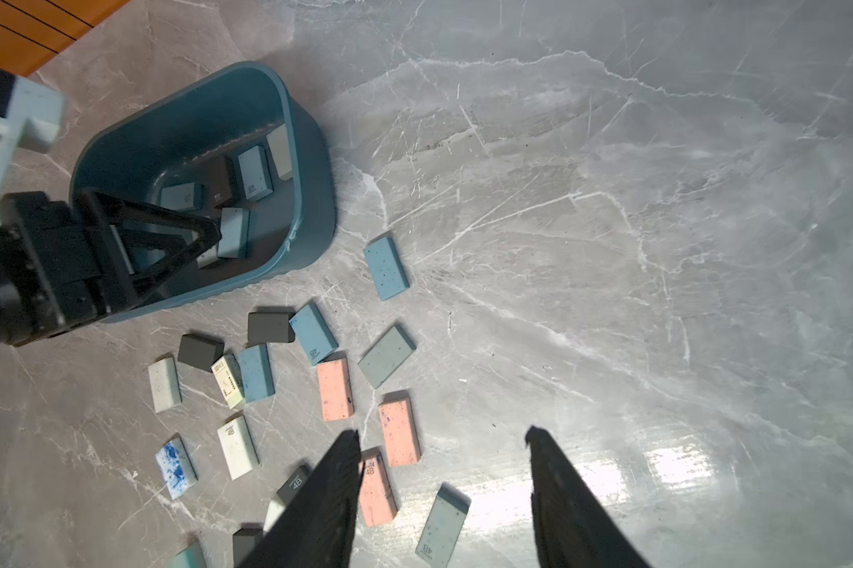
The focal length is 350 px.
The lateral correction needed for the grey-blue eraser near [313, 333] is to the left.
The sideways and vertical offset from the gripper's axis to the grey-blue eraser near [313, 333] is 4.6 inches to the left and 4.1 inches down.
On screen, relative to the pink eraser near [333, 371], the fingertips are lower.
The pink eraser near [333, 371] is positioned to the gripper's left.
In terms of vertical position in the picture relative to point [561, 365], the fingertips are further down.
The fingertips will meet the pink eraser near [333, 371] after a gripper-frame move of 3.7 inches to the left, 4.9 inches down and 6.1 inches forward.
